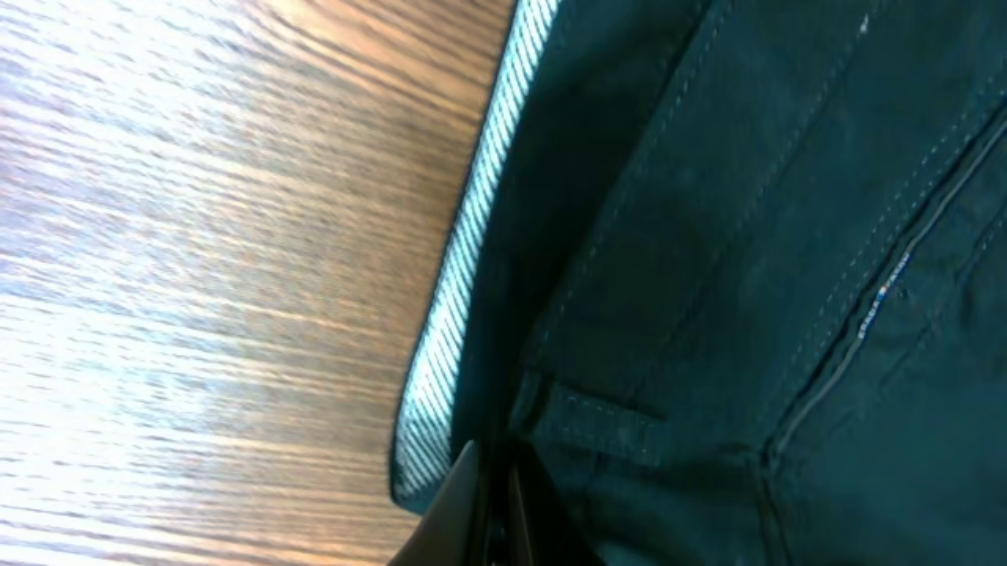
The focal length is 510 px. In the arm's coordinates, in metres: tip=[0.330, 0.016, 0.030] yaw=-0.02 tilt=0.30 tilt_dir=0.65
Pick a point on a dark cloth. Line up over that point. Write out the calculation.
Dark cloth: at (735, 338)
Going straight down, the gripper lands at: (466, 378)
Error right in the picture ~ 0.082 m
Error up in the picture ~ 0.002 m
Picture right, in the arm's axes = (cos(yaw), sin(yaw)) = (cos(-0.02), sin(-0.02)) = (1.000, -0.020)
Picture up, in the arm's axes = (-sin(yaw), cos(yaw)) = (0.020, 1.000)
Move = error right * picture right + error up * picture up = 0.082 * (1.000, -0.020) + 0.002 * (0.020, 1.000) = (0.082, 0.000) m
Target = tip + move = (0.330, 0.016) + (0.082, 0.000) = (0.412, 0.016) m
Distance to move = sqrt(0.082**2 + 0.000**2) = 0.082 m
Lined up before moving (within 0.02 m)? 0.082 >= 0.02, so no
